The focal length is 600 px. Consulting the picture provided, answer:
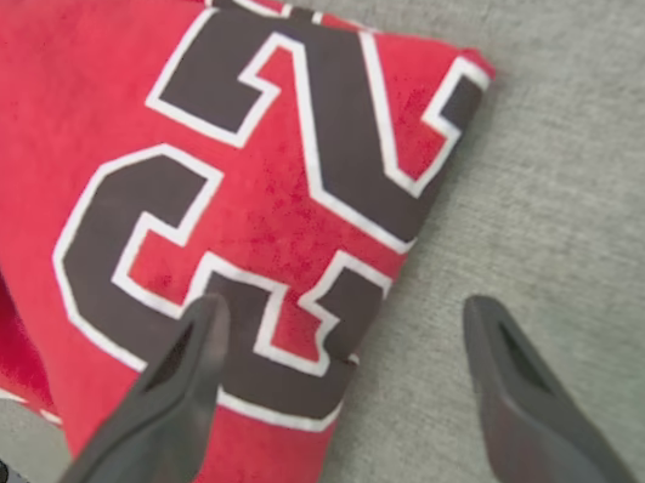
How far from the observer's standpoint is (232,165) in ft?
0.406

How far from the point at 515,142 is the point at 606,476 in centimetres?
8.3

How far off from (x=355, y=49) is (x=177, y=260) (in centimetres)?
5.8

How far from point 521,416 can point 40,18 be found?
146mm

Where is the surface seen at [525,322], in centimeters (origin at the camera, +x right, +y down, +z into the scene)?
(4.6, 1.8, 13.3)

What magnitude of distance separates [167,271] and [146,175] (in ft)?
0.071

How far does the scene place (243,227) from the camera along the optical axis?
0.400 feet

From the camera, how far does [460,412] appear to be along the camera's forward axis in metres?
0.140

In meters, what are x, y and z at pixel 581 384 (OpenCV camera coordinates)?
(0.057, 0.031, 0.128)

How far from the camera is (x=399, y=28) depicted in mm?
145

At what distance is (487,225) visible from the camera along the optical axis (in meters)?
0.136

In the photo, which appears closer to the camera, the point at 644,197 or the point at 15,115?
the point at 644,197

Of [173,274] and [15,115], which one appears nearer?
[173,274]

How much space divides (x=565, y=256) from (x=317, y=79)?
66 mm

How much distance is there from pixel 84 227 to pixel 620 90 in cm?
11.9

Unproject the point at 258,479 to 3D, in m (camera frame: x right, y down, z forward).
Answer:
(-0.015, 0.055, 0.133)

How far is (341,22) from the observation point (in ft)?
0.481

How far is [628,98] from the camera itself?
12.3 cm

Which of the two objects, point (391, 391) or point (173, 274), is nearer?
point (173, 274)

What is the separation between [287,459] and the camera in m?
0.133

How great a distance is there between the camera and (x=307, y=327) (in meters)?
0.128
